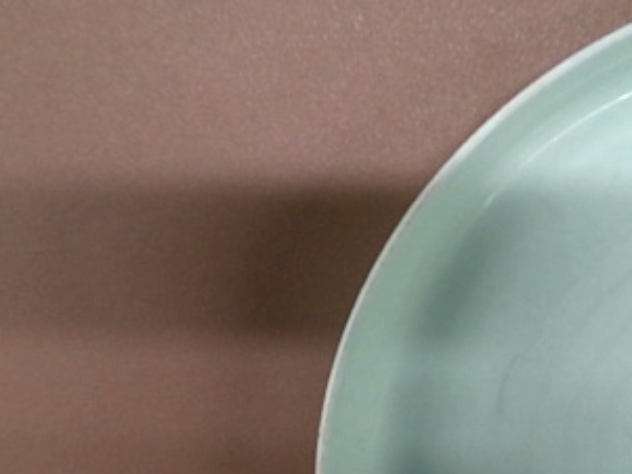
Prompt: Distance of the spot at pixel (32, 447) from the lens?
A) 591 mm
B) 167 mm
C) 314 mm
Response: B) 167 mm

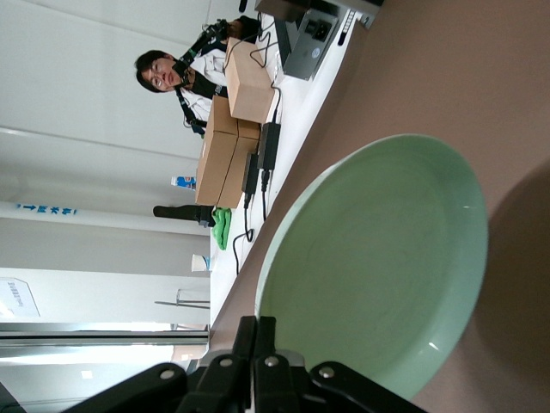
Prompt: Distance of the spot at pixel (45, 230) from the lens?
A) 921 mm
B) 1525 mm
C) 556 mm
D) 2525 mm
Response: D) 2525 mm

